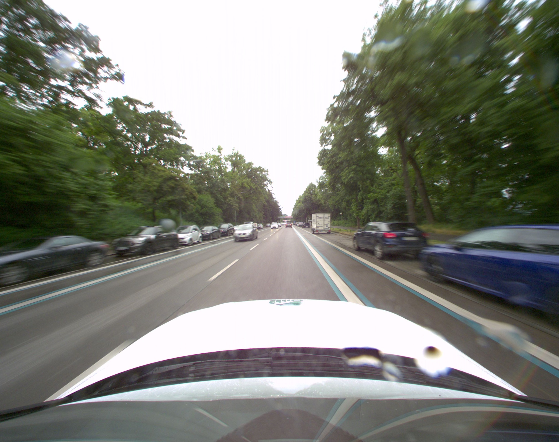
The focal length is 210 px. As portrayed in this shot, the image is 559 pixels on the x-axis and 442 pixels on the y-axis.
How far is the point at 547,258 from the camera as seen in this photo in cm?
297

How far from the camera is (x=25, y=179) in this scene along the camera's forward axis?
876cm

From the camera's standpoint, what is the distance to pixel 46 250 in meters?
6.71

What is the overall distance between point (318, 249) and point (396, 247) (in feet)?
14.7

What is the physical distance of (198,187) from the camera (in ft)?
99.7

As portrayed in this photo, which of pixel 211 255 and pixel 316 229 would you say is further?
pixel 316 229

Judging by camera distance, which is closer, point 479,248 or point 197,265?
point 479,248

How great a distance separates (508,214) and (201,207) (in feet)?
95.2

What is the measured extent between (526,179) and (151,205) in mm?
25744

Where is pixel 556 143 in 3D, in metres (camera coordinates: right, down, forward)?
(11.47, -3.16, 8.78)

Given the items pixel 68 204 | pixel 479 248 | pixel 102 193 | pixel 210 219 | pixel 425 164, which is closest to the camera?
pixel 479 248

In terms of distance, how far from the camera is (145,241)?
11125 mm

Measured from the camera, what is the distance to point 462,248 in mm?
4406

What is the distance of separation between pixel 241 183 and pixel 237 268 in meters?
44.1

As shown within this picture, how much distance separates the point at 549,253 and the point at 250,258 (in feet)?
25.5

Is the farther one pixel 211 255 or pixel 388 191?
pixel 388 191

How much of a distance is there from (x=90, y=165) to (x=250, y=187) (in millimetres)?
37922

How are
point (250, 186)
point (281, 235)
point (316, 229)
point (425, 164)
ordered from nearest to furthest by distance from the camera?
point (425, 164) → point (281, 235) → point (316, 229) → point (250, 186)

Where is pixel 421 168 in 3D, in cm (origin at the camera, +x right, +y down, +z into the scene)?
(1342, -495, 2027)

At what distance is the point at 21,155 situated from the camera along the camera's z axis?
8.47 meters

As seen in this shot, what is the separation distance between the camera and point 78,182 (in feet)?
36.0

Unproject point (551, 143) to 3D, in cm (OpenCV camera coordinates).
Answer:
(1159, -325, 902)

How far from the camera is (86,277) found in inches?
248
